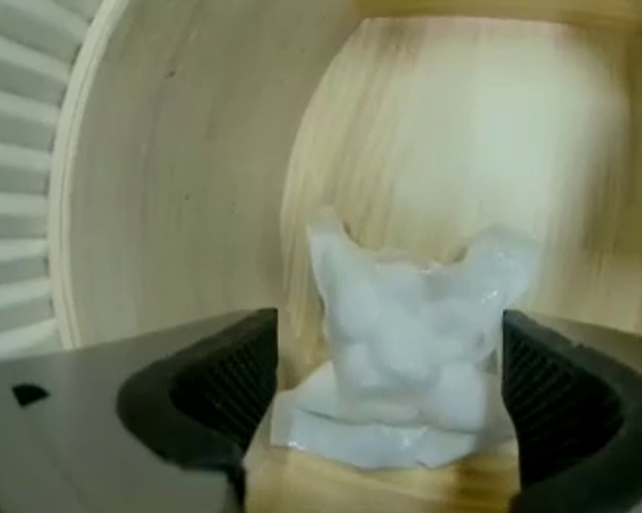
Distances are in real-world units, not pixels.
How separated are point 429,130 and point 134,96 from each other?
113 mm

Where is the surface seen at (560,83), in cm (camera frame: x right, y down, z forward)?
(10.2, -7.0, 8.5)

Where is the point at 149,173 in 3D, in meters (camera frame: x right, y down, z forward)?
(-0.054, -0.023, 0.087)

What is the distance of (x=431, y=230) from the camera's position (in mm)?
124

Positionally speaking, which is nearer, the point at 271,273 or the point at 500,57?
the point at 500,57

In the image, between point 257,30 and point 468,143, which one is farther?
point 468,143

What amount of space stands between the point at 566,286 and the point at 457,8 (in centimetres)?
13.7

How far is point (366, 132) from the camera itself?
0.427ft

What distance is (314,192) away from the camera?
0.487 ft

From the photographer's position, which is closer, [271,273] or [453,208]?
[453,208]

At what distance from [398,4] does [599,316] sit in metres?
0.173

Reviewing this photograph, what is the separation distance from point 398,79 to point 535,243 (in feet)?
0.324

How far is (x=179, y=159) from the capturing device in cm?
9.5

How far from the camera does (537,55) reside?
87mm

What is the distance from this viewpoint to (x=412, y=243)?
12.9 centimetres

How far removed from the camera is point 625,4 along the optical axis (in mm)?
49

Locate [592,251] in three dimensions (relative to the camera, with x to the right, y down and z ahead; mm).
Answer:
(112, 5, 95)

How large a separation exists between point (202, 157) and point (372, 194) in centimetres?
7.5

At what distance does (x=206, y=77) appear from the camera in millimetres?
86

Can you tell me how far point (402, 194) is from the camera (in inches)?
5.02

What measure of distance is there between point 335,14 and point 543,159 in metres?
0.117
